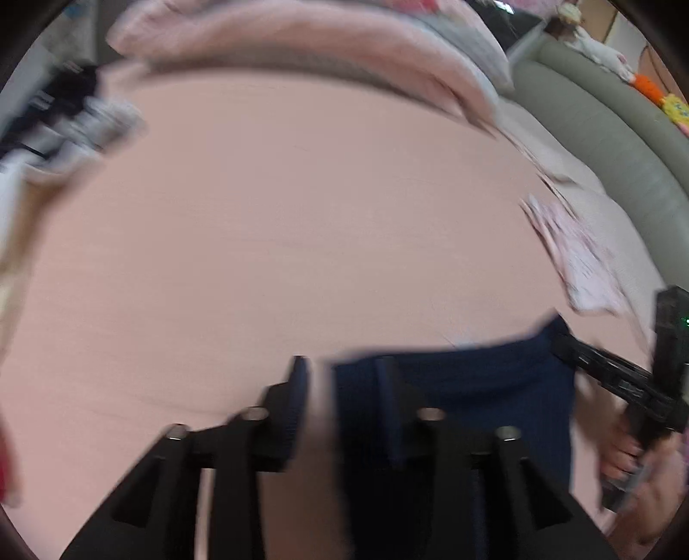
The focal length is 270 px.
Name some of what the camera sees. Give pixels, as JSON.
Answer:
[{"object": "grey padded headboard", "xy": [603, 129]}]

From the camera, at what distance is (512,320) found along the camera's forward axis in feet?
0.595

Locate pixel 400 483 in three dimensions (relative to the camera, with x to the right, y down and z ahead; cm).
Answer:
(2.9, 9.2, 10.3)

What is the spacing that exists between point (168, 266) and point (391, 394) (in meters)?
0.151

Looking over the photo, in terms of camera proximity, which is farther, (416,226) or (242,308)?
(416,226)

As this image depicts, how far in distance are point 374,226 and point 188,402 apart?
0.173 meters

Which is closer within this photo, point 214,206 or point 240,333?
point 240,333

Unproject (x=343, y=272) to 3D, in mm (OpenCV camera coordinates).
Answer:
(2, -14, 170)

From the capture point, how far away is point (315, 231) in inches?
7.24

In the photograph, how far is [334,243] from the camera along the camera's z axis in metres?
0.181

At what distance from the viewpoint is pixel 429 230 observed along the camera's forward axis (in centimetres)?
21.3

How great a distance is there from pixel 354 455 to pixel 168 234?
183 mm

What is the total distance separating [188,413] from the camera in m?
0.106

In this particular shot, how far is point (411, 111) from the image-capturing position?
0.410 m

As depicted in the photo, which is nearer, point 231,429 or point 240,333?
point 231,429

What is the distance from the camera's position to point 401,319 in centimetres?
16.0

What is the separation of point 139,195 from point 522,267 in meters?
0.370

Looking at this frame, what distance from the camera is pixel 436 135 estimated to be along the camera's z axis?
362 mm
